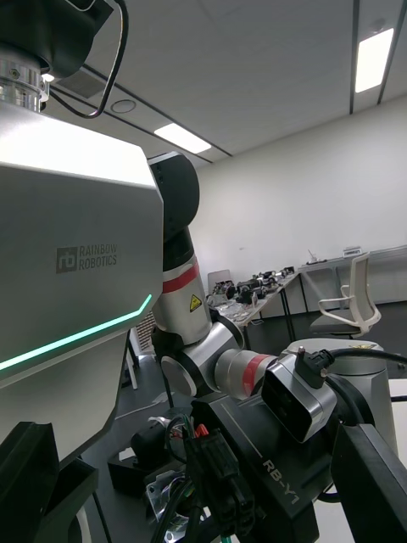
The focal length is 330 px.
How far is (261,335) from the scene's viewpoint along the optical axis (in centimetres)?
398.2

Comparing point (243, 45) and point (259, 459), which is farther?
point (243, 45)

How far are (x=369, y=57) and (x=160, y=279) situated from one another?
3.542 metres

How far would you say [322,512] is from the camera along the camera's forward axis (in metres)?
0.570

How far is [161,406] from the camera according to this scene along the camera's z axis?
273.4 centimetres

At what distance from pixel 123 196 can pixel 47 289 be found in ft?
0.298

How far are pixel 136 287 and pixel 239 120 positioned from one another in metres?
3.874

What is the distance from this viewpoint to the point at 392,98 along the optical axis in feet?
12.446

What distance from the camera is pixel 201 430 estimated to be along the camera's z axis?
259mm

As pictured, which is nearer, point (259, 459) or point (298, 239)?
point (259, 459)

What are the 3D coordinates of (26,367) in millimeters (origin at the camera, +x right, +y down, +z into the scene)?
(-104, 58, 201)

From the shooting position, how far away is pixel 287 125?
4.065 metres

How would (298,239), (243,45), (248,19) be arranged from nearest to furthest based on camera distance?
(248,19) → (243,45) → (298,239)

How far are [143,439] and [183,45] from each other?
2518 millimetres

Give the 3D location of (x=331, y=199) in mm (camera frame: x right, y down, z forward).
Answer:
(1665, -915, 4181)

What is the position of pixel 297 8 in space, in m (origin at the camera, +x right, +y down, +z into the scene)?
(0.643, -1.723, 2.153)

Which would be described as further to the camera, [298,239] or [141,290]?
[298,239]

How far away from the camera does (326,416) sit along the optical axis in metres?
0.207

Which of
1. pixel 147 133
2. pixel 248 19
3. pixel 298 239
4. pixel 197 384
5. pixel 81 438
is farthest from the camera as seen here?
pixel 298 239

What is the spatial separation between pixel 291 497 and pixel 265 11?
267.0 centimetres

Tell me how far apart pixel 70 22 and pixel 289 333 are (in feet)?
12.104

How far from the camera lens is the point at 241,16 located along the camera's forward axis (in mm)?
2126

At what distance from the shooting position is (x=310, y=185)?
4290mm
